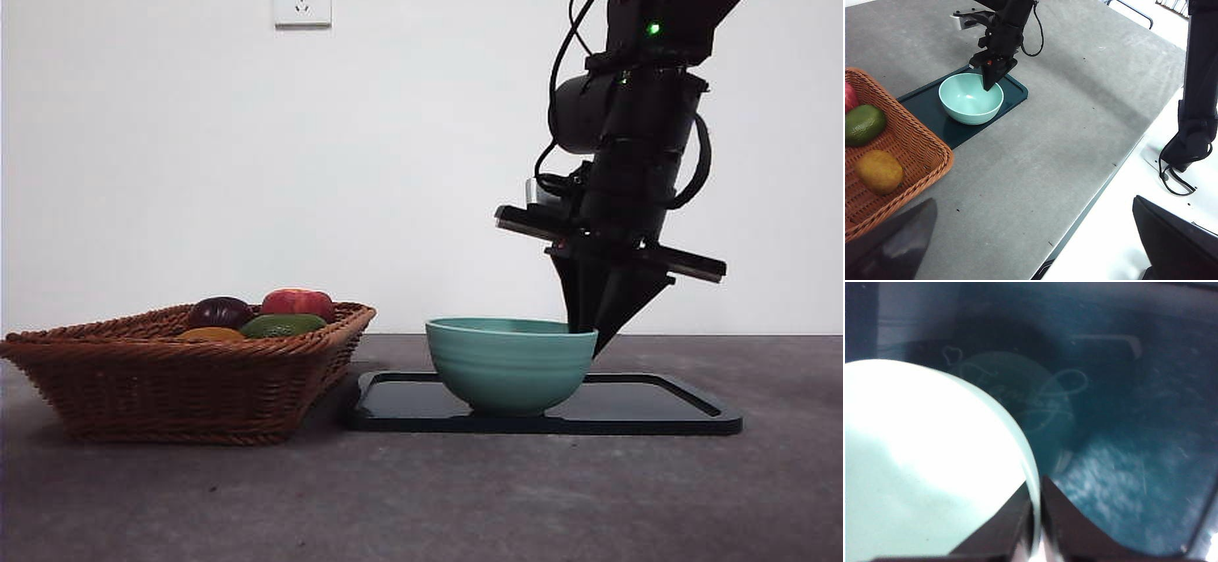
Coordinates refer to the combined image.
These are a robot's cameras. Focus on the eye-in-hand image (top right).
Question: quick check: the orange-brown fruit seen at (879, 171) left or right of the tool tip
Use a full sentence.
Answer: In this image, the orange-brown fruit seen at (879, 171) sits on the gripper's left.

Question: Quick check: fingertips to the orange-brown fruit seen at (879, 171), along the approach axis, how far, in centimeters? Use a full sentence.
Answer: Moving straight along its axis, the tool tip reaches the level of the orange-brown fruit seen at (879, 171) after 24.1 centimeters.

